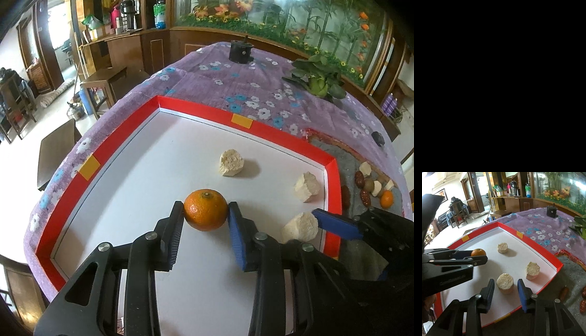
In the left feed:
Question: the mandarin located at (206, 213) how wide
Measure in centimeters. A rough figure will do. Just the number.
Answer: 3

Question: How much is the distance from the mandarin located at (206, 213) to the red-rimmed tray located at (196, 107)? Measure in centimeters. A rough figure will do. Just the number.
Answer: 14

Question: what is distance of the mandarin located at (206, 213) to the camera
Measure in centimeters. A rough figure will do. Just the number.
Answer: 10

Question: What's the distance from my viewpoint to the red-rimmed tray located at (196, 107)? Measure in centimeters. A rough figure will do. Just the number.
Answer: 19

